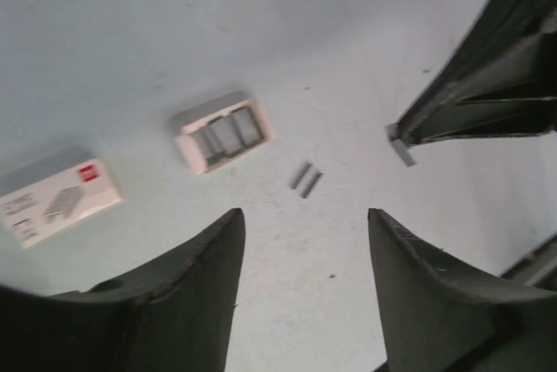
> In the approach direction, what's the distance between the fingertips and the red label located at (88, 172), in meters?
0.049 meters
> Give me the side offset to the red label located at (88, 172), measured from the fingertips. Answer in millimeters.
left by 125 millimeters
